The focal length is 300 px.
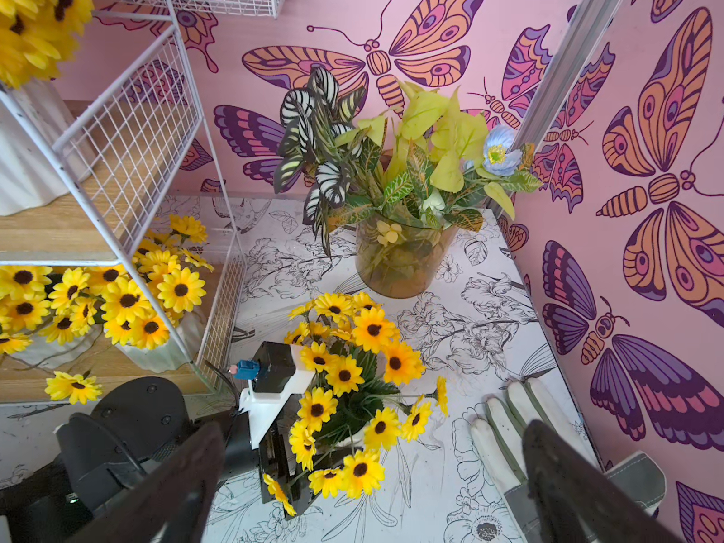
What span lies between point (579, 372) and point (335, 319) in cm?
41.7

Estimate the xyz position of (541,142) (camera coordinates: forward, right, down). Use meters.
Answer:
(0.556, 0.337, -0.226)

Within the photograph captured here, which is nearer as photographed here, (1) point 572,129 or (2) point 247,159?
(1) point 572,129

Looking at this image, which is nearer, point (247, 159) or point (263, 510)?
point (263, 510)

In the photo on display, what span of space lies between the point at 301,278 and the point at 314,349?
9.60 inches

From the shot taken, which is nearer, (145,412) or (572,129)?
(145,412)

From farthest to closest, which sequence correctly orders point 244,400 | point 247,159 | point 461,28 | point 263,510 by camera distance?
1. point 247,159
2. point 461,28
3. point 263,510
4. point 244,400

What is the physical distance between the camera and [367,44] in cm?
46.3

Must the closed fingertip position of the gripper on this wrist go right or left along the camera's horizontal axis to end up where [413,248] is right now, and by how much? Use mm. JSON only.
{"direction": "right", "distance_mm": 66}

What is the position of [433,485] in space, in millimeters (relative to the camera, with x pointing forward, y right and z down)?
(361, 85, 236)

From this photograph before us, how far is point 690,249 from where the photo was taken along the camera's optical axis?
12.45 inches

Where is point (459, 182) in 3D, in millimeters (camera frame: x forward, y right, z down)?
(339, 111, -95)

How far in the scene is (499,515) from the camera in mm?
348

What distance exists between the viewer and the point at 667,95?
1.112 feet

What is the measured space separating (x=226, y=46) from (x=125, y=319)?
1.299 feet

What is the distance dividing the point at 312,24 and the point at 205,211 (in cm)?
35.3

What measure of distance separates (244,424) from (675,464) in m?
0.47

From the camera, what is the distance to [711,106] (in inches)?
11.66

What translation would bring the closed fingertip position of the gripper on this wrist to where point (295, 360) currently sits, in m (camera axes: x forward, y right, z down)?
(0.172, -0.061, 0.023)

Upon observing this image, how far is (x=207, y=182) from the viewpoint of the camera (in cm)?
62.4

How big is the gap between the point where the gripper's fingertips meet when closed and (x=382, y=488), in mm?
319

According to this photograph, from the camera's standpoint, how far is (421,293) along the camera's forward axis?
518mm

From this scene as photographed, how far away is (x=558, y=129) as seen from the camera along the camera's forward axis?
0.51 m

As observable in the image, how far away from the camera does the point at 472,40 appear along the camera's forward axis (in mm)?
463

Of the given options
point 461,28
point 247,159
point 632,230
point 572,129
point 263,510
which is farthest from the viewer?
point 247,159

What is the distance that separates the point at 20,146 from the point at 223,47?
1.171 feet

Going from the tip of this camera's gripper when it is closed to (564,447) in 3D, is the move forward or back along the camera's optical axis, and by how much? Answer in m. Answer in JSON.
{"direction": "back", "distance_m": 0.018}
